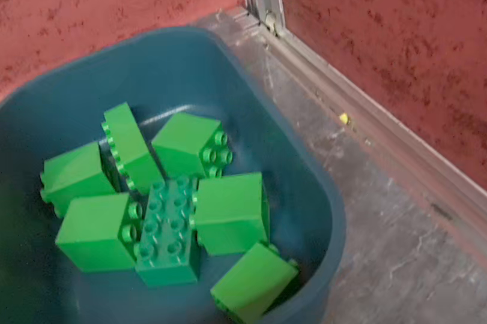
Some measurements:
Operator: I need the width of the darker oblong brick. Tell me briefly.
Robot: Something like 0.030 meters.
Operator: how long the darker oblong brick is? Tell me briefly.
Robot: About 0.062 meters.
